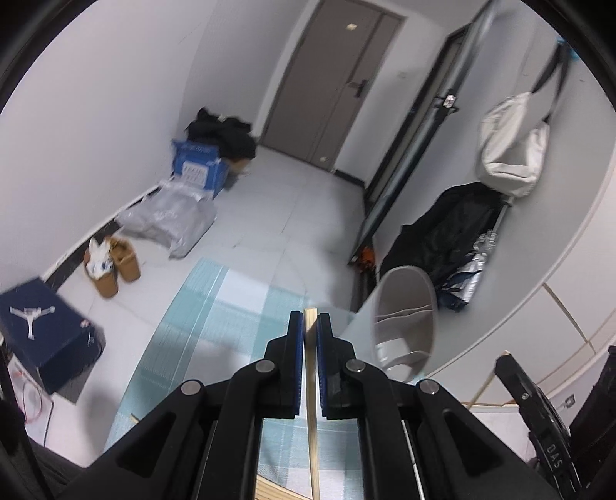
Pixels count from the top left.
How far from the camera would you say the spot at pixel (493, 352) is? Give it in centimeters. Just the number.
40.8
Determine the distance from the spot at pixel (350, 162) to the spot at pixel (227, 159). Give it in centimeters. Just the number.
155.7
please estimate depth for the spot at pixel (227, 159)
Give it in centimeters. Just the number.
112.8
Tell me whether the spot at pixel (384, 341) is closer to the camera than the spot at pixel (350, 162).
Yes
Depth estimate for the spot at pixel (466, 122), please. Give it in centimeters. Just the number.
70.2
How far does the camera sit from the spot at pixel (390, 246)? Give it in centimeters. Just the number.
115.2
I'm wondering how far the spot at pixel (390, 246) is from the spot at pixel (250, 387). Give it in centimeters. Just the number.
117.7
